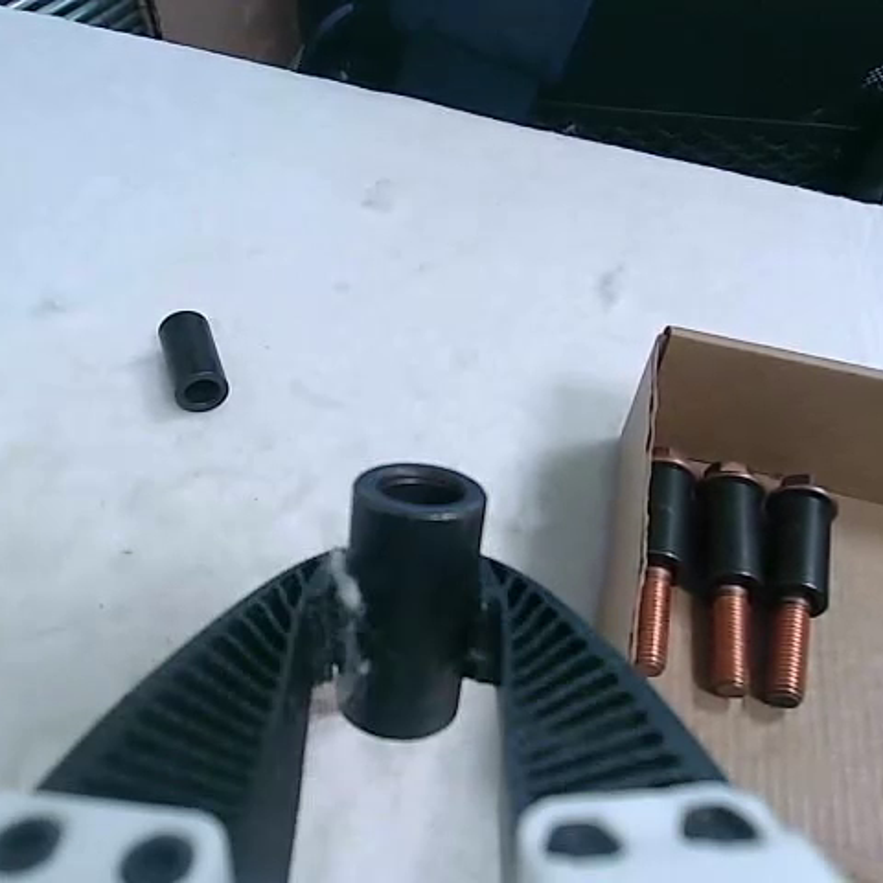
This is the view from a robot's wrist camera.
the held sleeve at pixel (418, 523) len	44 mm.
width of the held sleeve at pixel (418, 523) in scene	22 mm.
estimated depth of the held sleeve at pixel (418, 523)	120 mm.
